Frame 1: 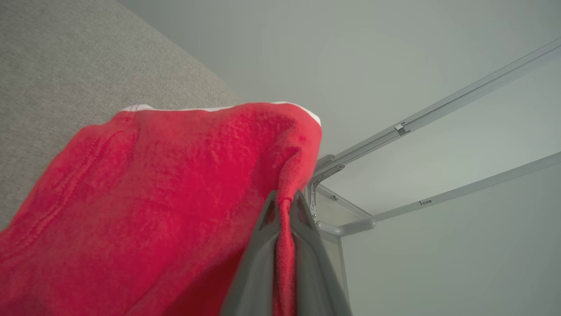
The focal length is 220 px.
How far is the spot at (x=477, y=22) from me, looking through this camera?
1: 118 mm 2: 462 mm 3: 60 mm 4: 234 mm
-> 2
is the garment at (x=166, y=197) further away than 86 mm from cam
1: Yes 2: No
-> 1
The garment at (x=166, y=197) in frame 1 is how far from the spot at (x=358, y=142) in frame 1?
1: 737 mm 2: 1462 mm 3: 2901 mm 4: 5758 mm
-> 1
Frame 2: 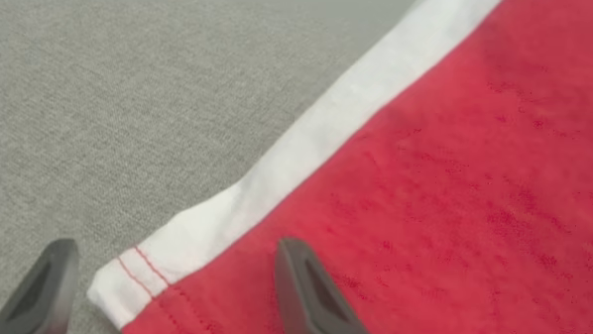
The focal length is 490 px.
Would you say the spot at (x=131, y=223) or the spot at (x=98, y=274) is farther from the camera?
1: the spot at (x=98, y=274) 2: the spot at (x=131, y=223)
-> 2
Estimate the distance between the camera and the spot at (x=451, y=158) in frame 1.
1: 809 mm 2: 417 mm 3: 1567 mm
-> 1
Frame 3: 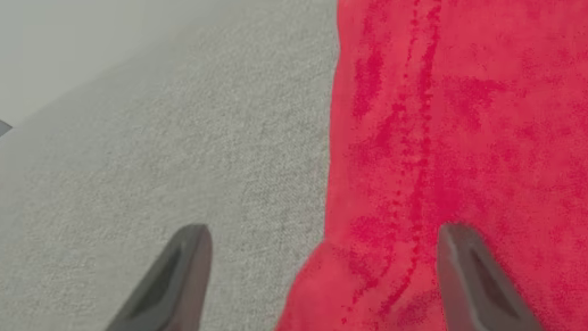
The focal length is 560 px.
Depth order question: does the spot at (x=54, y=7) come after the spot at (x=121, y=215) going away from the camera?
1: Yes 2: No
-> 1
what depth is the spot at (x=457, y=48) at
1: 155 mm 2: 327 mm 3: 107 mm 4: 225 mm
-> 3
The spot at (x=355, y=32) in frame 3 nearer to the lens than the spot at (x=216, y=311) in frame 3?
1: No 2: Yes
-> 2
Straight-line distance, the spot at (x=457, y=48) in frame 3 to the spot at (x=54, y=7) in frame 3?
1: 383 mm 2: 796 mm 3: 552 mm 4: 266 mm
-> 2
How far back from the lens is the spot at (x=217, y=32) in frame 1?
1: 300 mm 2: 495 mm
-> 2
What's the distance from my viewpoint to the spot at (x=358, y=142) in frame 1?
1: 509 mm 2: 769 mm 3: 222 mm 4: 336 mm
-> 2
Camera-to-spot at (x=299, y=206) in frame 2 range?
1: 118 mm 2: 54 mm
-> 1
